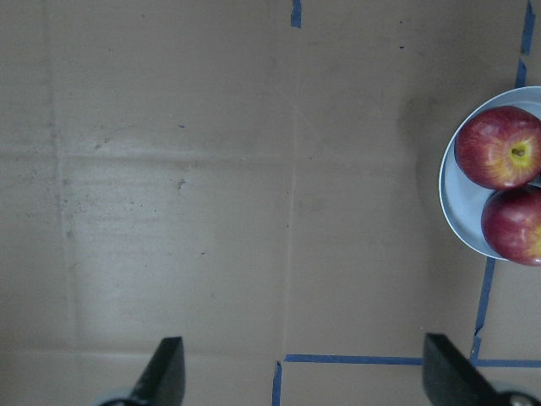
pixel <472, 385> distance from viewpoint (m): 0.111
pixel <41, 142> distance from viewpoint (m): 0.413
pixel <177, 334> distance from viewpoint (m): 0.464
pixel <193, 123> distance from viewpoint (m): 0.411
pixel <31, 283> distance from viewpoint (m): 0.447
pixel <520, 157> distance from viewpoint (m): 0.353
